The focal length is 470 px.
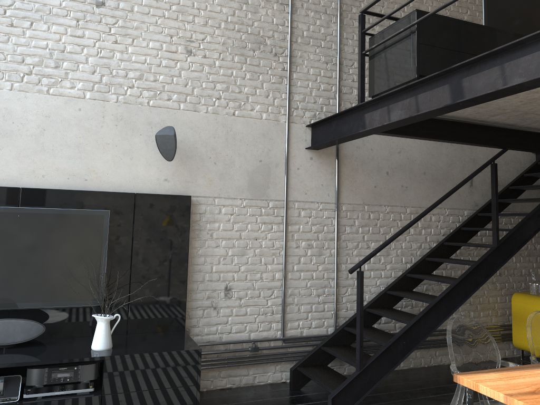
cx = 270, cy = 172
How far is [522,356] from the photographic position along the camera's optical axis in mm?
5394

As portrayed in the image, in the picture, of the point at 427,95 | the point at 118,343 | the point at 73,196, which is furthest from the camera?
the point at 73,196

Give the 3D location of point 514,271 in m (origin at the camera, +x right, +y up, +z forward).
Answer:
(2.97, -1.21, 5.67)

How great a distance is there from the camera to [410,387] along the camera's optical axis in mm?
4394

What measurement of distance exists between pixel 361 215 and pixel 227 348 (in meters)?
1.90

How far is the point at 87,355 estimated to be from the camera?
323 centimetres

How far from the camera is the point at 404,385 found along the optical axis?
4445 millimetres

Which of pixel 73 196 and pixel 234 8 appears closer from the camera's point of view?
pixel 73 196

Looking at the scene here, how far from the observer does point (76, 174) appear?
3905mm

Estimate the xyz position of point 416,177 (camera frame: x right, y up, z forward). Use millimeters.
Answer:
(1646, -65, 5231)

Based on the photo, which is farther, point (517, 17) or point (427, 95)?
point (517, 17)

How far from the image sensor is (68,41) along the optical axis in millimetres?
3980

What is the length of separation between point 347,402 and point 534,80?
2.70m

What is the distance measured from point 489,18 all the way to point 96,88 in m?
3.44

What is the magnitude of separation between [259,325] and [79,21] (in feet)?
10.4

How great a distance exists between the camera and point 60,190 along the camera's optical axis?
12.4ft

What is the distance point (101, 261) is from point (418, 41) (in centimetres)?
298

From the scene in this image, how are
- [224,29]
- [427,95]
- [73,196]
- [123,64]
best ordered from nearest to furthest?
[427,95] < [73,196] < [123,64] < [224,29]

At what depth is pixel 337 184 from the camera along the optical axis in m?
4.80

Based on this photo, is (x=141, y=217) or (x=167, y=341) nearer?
(x=167, y=341)

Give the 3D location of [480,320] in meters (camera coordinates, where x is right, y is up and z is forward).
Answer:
(2.43, -1.71, 5.39)

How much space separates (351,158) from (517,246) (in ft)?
5.87

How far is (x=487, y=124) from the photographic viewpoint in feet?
13.8
